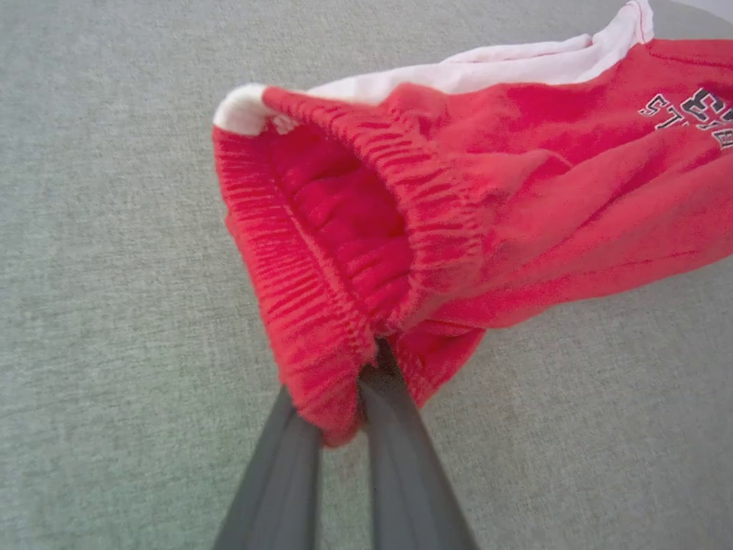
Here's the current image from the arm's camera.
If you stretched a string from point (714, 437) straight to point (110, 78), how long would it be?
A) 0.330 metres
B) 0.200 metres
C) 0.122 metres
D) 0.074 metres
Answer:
A
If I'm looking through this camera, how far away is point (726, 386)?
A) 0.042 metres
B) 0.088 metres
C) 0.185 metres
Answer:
C
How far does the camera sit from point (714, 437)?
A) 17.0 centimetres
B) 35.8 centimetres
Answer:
A
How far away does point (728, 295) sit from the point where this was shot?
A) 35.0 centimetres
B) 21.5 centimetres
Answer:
B
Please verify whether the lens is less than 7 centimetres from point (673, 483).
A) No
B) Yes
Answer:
A
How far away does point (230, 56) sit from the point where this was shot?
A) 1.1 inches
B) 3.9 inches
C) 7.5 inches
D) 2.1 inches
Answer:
C
